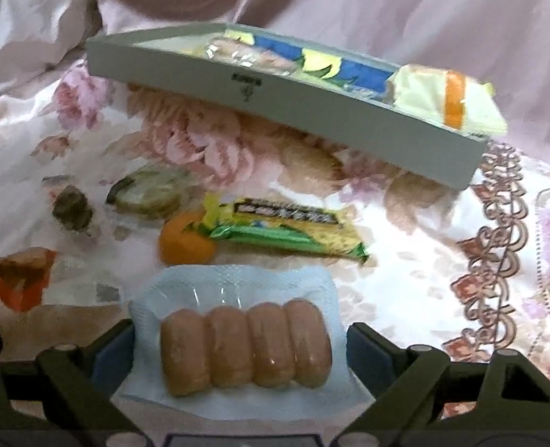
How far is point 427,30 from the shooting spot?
48.9 cm

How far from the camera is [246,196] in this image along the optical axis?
1.007ft

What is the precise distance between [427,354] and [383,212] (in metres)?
0.21

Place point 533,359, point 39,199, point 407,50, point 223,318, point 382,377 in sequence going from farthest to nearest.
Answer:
point 407,50 > point 39,199 > point 533,359 > point 223,318 > point 382,377

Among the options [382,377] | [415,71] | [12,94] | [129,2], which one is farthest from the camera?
[129,2]

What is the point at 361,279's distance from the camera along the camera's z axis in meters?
0.25

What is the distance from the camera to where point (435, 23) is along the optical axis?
0.48m

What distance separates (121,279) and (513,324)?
25.6cm

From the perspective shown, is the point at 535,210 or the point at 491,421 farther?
the point at 535,210

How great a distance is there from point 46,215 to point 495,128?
1.028 ft

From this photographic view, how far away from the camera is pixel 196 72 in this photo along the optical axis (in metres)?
0.28

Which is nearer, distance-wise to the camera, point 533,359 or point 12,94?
point 533,359

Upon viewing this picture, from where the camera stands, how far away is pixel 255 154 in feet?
1.06

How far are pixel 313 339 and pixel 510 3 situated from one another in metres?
0.56

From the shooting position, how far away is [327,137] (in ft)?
0.85

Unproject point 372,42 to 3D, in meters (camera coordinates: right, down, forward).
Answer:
(0.150, -0.271, 0.539)

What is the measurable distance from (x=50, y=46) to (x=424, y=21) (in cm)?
51.1

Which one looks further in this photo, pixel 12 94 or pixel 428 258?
pixel 12 94

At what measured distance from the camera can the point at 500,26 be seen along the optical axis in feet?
1.48

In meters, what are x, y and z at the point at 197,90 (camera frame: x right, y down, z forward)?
(-0.057, -0.102, 0.285)

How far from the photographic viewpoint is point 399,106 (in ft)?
0.78

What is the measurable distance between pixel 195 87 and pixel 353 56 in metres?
0.26

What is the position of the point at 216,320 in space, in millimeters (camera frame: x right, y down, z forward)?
(-20, 33, 131)
